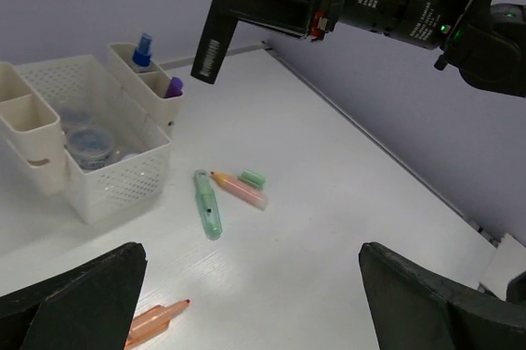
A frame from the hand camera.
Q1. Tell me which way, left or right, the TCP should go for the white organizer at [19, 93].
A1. left

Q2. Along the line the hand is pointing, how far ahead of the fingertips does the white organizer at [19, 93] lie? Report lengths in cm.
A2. 27.5

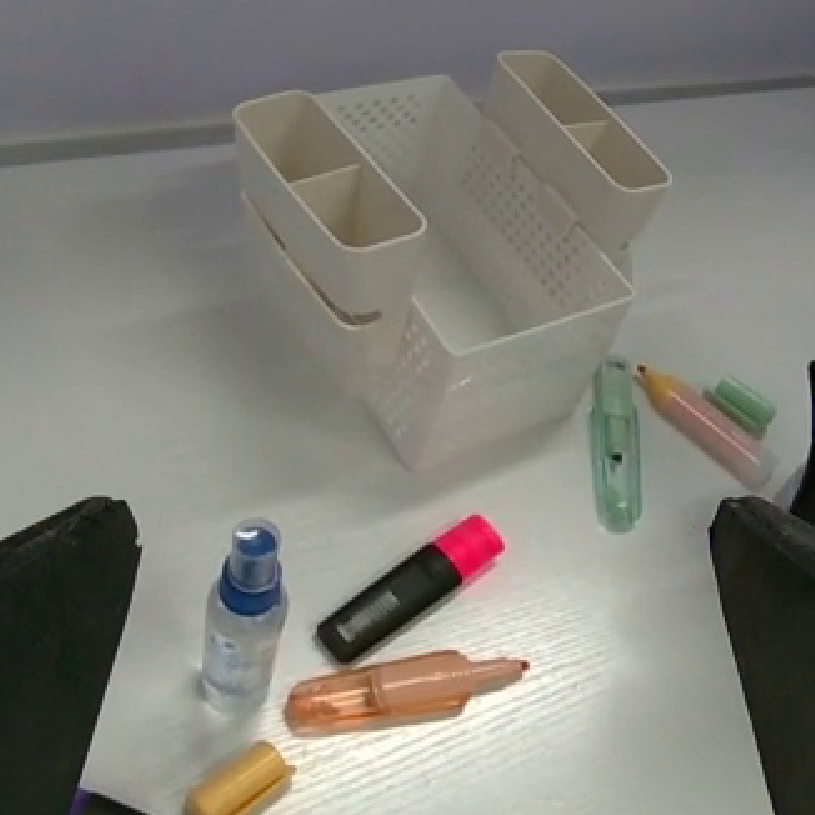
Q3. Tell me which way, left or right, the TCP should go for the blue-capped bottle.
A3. left

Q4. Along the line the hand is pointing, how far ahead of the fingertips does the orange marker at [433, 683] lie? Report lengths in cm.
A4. 10.4

